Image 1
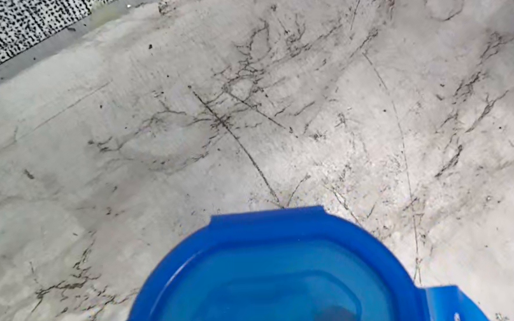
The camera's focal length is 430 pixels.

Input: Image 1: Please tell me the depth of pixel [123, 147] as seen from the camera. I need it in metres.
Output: 0.275
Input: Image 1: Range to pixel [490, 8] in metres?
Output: 0.311
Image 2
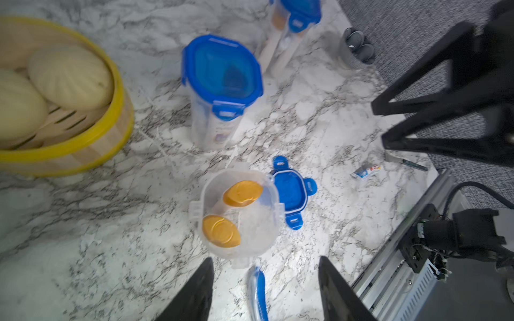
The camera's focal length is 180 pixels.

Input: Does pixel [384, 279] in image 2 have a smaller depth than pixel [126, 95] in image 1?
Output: No.
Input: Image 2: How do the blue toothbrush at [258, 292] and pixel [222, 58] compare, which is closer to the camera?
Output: pixel [222, 58]
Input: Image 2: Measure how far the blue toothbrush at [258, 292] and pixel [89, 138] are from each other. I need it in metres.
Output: 0.280
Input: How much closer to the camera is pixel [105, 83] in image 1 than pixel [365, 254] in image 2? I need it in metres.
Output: 0.083
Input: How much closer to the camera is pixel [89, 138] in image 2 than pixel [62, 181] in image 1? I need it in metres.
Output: 0.072
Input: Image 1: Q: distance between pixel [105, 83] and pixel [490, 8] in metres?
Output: 0.281
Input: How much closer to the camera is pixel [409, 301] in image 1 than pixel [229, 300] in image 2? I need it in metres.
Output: 0.149
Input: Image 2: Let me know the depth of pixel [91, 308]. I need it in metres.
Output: 0.200
